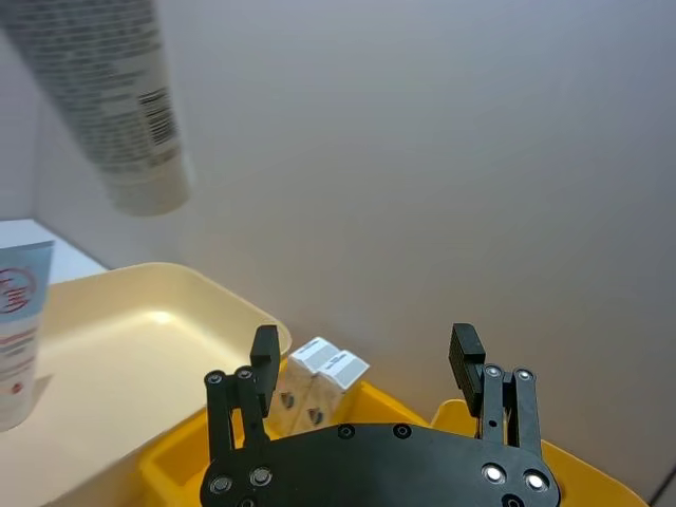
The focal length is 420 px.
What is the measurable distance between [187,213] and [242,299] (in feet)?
0.480

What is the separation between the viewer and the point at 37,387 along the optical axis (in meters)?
0.427

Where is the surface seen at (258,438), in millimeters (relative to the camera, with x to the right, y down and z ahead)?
(-25, 58, 128)

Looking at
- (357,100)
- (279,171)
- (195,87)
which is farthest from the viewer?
(195,87)

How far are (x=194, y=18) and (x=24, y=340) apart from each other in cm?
41.6

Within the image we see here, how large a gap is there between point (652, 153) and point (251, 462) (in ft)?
1.239

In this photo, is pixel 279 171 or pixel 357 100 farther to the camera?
pixel 279 171

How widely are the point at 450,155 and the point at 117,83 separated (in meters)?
0.309

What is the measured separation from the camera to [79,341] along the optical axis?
50.1 centimetres

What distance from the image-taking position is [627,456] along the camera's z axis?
1.242 feet

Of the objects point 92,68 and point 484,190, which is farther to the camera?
point 484,190

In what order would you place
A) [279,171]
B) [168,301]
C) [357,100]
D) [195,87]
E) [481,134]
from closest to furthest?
[481,134] < [357,100] < [279,171] < [195,87] < [168,301]

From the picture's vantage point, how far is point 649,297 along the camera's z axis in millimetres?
349

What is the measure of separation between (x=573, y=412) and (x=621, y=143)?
0.249m

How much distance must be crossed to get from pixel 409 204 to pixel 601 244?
17.8 cm

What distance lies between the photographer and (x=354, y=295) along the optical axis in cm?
48.2

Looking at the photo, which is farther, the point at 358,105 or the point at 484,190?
the point at 358,105

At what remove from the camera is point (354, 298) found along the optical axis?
1.583ft

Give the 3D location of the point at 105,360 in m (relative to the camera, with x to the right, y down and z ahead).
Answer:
(-0.278, 0.127, 0.488)

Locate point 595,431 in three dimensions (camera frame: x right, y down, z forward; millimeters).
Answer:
(241, 168, 387)

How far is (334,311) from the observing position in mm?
498

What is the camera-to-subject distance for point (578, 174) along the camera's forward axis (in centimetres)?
35.7

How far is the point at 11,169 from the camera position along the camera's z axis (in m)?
0.700
